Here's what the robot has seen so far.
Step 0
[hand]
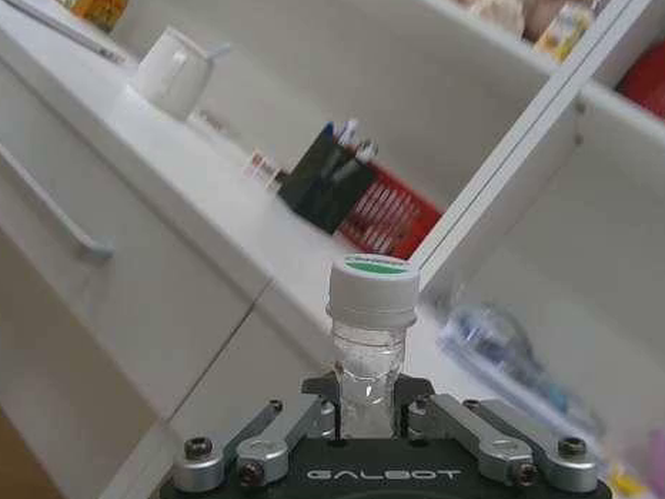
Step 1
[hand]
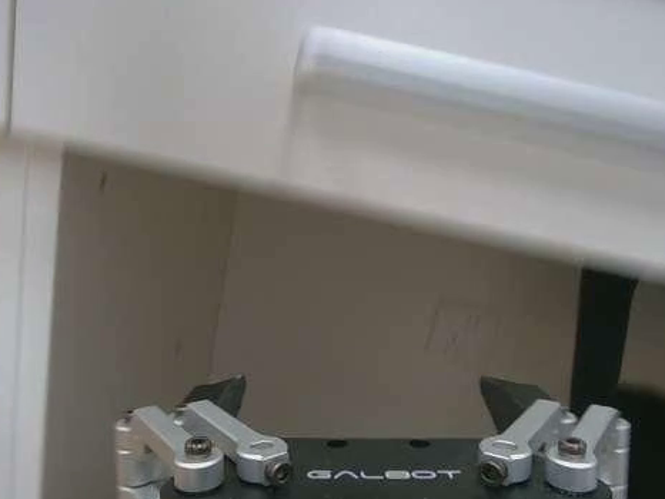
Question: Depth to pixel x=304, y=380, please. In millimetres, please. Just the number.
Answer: 785

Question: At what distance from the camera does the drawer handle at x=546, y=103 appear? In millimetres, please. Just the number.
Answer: 236

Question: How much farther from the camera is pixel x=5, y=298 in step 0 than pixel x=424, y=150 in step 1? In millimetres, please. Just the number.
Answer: 916

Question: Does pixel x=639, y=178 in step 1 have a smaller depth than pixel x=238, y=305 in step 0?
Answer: Yes.

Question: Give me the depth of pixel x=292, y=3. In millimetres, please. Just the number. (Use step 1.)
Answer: 246

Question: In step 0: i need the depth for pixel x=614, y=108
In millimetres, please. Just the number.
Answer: 666

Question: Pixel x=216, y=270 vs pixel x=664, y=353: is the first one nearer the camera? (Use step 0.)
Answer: Yes.

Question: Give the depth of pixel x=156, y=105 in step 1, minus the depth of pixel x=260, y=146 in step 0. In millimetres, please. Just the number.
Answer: -868

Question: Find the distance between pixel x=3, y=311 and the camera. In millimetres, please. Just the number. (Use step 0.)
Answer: 1174

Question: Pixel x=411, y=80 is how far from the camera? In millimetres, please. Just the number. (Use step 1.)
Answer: 235

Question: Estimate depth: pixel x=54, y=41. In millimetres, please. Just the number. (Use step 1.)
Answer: 252

